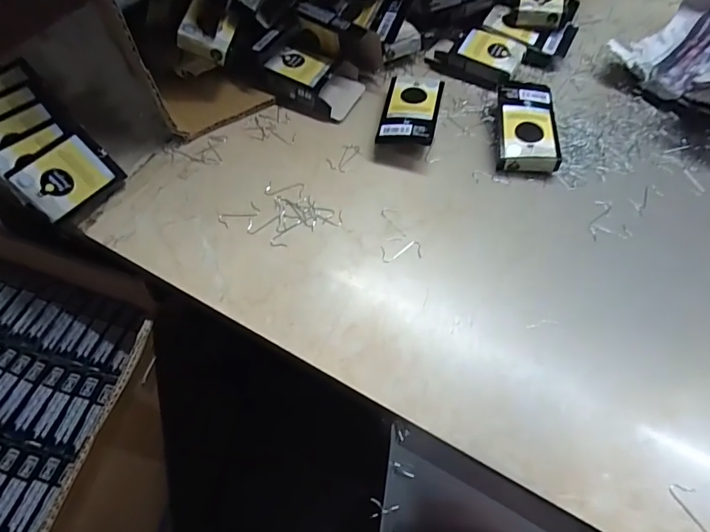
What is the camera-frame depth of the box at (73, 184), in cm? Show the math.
Opposite edges: (31, 205), (106, 154)
True size across the line of sight ≈ 7.7 cm
Size in pixels = √((106 - 31)² + (205 - 154)²) = 91 px
Focal length ≈ 450 px
Distance from the camera = focal length · true size / size in pixels = 450 · 7.7 / 91 = 38.1 cm
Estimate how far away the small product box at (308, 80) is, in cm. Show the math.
Opposite edges: (269, 58), (350, 111)
True size across the line of sight ≈ 10.1 cm
Size in pixels = √((350 - 269)² + (111 - 58)²) = 97 px
Distance from the camera = focal length · true size / size in pixels = 450 · 10.1 / 97 = 46.9 cm
